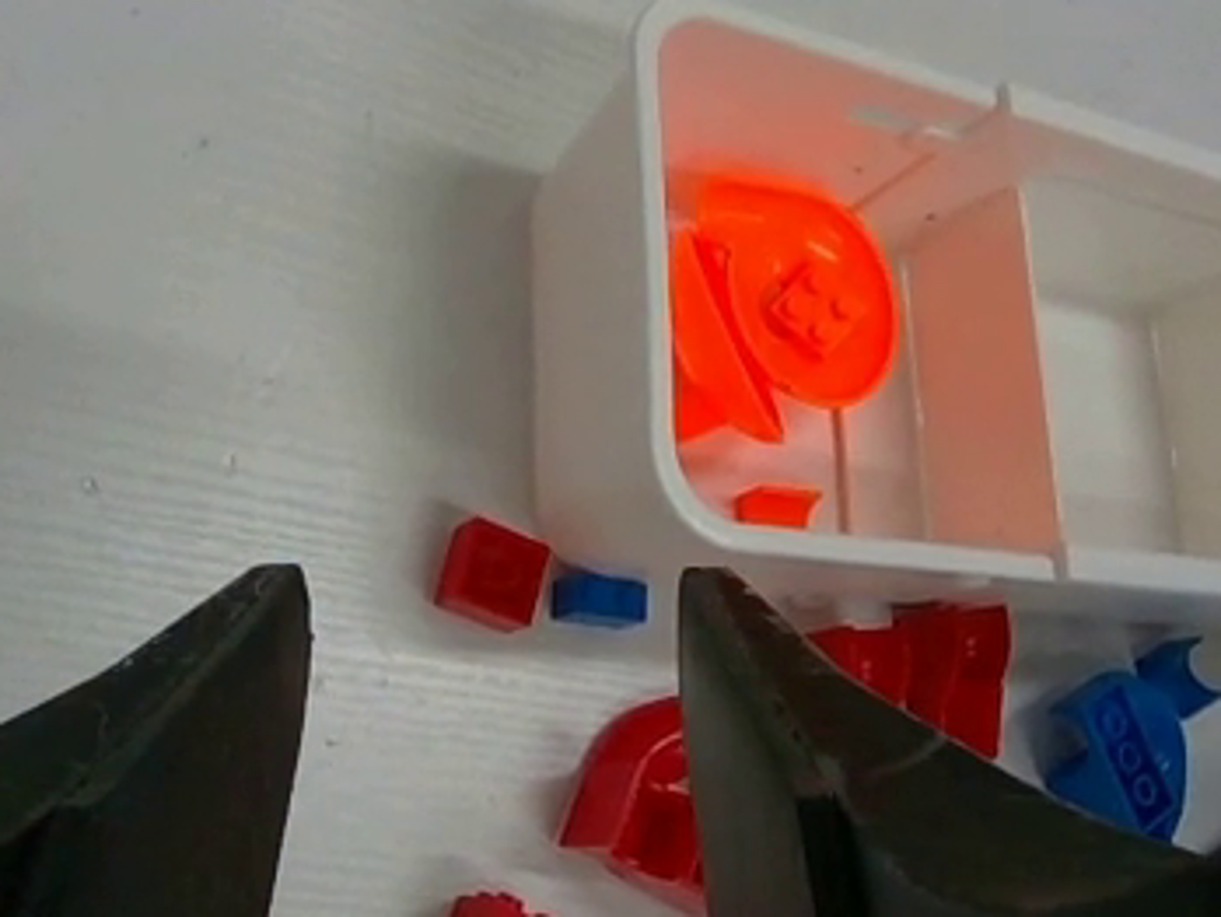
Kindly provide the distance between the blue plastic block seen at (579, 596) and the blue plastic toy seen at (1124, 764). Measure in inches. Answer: 5.3
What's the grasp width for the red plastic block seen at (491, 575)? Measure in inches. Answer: 0.8
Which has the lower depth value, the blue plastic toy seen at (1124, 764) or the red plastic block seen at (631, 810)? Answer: red plastic block
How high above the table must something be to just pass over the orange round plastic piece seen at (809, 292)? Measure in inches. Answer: 0.9
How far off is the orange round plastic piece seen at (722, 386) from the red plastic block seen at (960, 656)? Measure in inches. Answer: 3.1
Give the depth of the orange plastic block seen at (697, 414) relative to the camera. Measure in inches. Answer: 10.6
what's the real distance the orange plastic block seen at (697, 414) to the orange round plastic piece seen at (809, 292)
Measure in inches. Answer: 1.6
